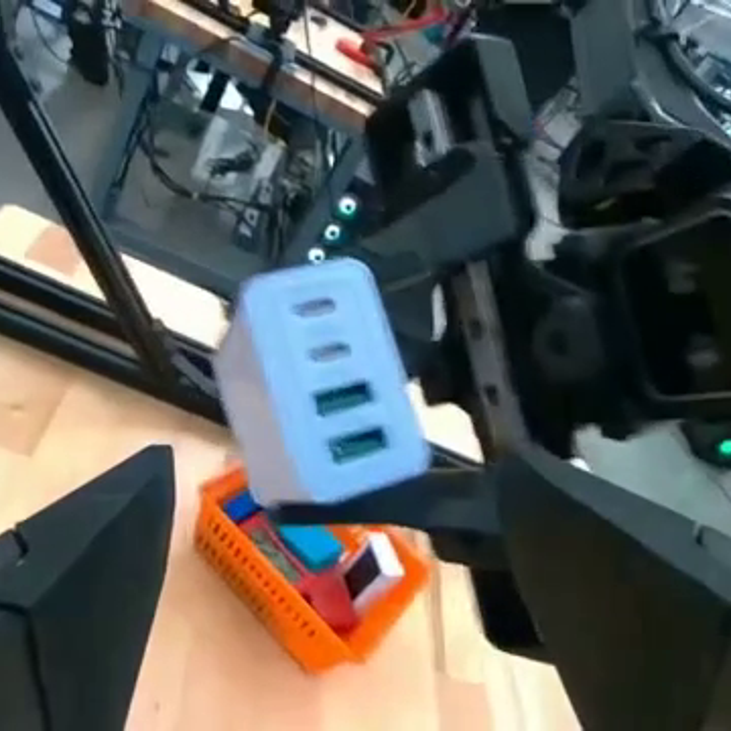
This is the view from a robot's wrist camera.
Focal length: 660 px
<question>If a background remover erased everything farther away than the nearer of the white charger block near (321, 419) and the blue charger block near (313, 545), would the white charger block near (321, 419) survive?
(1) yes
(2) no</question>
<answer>1</answer>
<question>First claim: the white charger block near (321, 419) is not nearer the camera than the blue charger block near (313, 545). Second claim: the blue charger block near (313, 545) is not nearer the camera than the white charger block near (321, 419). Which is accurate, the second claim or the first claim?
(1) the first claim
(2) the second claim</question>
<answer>2</answer>
